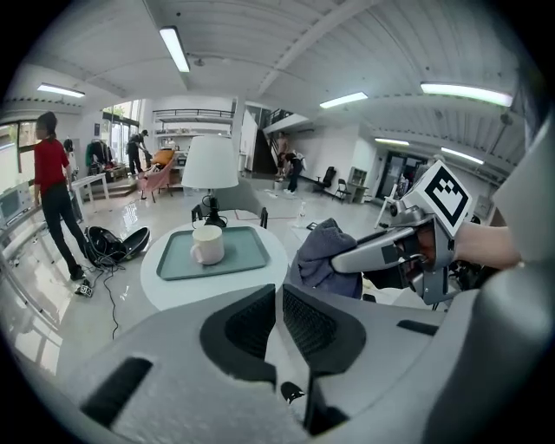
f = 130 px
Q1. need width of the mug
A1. 8.3 cm

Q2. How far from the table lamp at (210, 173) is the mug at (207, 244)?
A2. 22.3 cm

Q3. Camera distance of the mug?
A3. 33.0 cm

